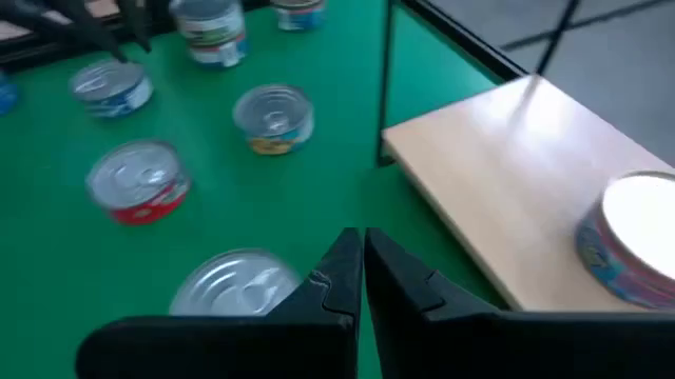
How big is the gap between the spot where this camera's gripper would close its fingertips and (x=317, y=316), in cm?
5.4

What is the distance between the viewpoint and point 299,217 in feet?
1.076

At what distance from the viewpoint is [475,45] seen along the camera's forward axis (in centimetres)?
46.8

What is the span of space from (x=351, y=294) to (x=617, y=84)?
224.3cm

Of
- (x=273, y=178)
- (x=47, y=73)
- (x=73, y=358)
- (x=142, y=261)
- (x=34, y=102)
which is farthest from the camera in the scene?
(x=47, y=73)

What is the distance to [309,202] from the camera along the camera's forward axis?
1.107 ft

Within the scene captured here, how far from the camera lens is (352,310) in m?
0.060

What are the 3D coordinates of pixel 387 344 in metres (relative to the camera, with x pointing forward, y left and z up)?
(0.081, -0.013, -0.038)

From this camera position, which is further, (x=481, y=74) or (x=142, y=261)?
(x=481, y=74)

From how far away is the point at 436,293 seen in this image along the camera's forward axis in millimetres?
65

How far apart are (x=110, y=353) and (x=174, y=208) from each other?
1.095ft

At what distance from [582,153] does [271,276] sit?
281 millimetres

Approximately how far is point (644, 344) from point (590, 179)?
302mm

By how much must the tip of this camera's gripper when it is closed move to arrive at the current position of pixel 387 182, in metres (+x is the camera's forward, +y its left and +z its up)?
(0.238, -0.045, 0.023)

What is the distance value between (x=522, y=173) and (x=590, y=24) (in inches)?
96.21

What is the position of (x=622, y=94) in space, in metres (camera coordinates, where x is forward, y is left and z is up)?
(1.657, -1.427, 0.456)

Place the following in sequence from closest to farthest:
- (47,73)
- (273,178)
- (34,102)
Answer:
(273,178) → (34,102) → (47,73)

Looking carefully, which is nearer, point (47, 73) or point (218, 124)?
point (218, 124)

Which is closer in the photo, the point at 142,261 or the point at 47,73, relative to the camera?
the point at 142,261

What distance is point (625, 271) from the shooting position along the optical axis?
0.206m

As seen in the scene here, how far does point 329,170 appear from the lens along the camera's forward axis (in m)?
0.360

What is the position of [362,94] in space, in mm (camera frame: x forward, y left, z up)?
(434, -38, 118)

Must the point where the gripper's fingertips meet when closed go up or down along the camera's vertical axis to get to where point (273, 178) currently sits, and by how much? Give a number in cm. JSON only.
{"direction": "up", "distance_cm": 2.8}

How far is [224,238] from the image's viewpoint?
317 mm

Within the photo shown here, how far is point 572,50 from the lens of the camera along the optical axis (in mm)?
1903

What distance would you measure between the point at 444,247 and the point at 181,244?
0.781 ft

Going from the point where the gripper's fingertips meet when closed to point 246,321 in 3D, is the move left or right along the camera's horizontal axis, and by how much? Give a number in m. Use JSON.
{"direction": "left", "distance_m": 0.019}
